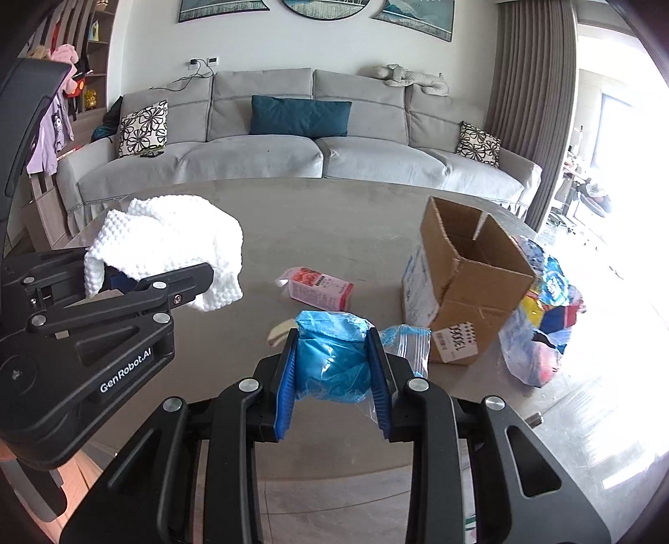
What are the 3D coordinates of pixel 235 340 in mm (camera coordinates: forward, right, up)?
(251, -104, -69)

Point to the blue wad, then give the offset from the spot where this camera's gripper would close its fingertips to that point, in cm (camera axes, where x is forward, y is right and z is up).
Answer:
(330, 355), offset (-2.9, -0.3, 0.4)

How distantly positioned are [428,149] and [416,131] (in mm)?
226

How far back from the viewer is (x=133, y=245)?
0.095m

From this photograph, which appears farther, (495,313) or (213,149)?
(213,149)

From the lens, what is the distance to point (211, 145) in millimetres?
1177

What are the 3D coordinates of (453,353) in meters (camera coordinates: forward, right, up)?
(0.229, 0.118, -0.078)

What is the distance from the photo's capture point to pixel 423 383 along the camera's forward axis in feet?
0.243

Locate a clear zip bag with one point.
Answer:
[408, 343]

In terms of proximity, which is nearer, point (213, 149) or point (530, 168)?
point (213, 149)

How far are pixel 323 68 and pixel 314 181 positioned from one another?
1.622 m

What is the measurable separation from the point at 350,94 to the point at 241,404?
2.030 meters

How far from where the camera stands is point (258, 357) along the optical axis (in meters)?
0.240

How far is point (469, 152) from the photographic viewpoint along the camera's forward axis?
168.4 centimetres

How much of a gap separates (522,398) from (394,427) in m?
0.265

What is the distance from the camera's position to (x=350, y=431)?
18.8cm

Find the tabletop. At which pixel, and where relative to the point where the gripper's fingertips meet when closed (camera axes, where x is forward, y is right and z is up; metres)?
(334,217), offset (0.371, -0.001, 0.151)

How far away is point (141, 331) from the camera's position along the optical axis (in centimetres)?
7.0

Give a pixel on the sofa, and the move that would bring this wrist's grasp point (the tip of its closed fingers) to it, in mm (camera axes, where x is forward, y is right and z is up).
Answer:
[293, 155], offset (1051, -206, 636)

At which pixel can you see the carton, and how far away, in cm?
(464,267), 16.9 cm

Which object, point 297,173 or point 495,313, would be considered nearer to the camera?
point 495,313

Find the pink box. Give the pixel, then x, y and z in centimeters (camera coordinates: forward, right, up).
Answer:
[320, 287], at (29.0, -1.5, -1.4)

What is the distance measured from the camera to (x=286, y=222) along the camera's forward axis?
0.468 m
